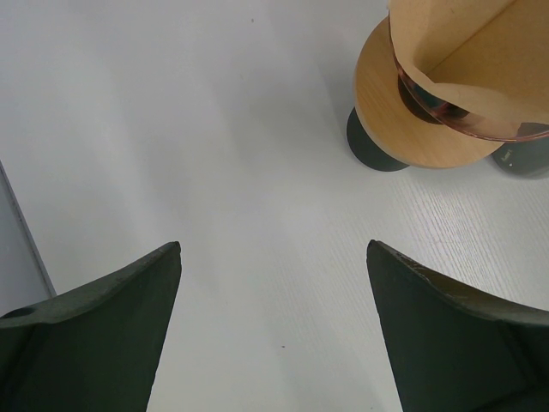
Work out how far the brown filter @ (446,52) is from the camera's viewpoint. [centimeters] No need to be exact.
I'd estimate 22 centimeters.

Work out how far the point at (99,111) is from the camera's viewpoint. [centimeters] No need to be exact.
I'd estimate 38 centimeters.

Work out how far the point at (241,110) is from the camera's viewpoint. [centimeters] No need to be exact.
I'd estimate 38 centimeters.

Work out how far the point at (378,338) is from the camera's viewpoint. [centimeters] No need to be exact.
I'd estimate 37 centimeters.

Work out how far the point at (419,46) is from the camera's viewpoint. [centimeters] No need to be exact.
I'd estimate 21 centimeters.

